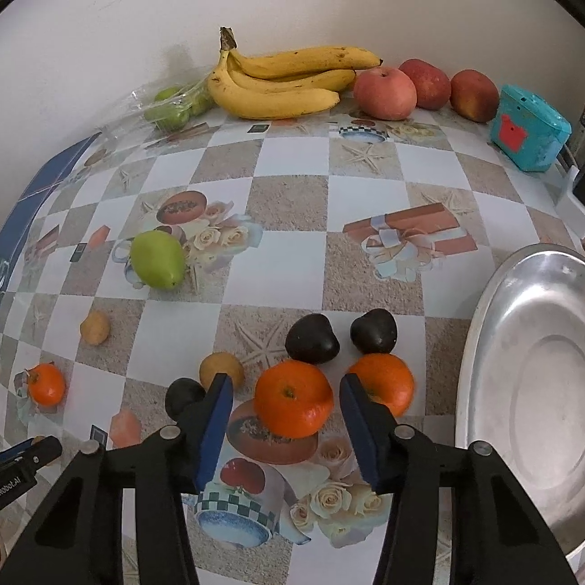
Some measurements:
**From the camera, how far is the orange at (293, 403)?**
Estimated at 12.1 cm.

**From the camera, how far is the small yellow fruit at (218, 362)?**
Estimated at 14.5 cm.

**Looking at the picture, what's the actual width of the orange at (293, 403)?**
Approximately 3.8 cm.

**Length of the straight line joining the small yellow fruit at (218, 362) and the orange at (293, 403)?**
About 4.9 cm.

